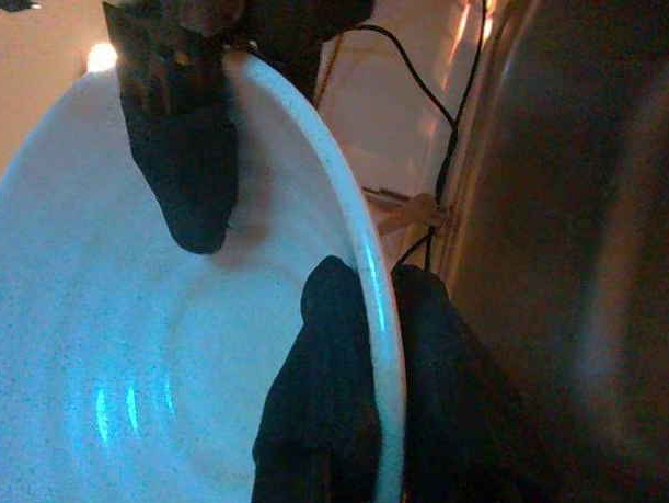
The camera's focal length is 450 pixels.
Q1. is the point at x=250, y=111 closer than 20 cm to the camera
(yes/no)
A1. yes

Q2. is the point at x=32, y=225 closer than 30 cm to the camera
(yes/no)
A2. yes

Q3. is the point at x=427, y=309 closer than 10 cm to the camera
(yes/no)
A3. yes

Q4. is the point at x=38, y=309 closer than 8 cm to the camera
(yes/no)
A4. no

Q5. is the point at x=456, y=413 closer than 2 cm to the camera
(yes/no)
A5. no

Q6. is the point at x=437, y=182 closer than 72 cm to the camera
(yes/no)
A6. yes

